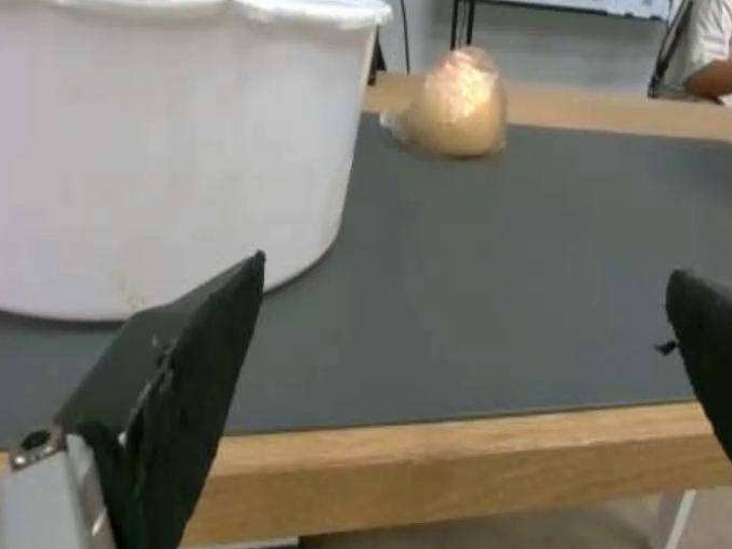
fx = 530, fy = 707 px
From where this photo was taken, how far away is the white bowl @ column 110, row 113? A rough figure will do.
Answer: I'd say 0.19 m.
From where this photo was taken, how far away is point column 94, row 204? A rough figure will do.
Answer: I'd say 0.21 m.
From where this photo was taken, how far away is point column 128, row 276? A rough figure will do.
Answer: I'd say 0.23 m.
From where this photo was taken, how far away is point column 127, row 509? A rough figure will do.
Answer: I'd say 0.08 m.
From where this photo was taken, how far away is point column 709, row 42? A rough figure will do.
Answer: I'd say 1.82 m.
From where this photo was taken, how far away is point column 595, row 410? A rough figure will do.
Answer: I'd say 0.22 m.
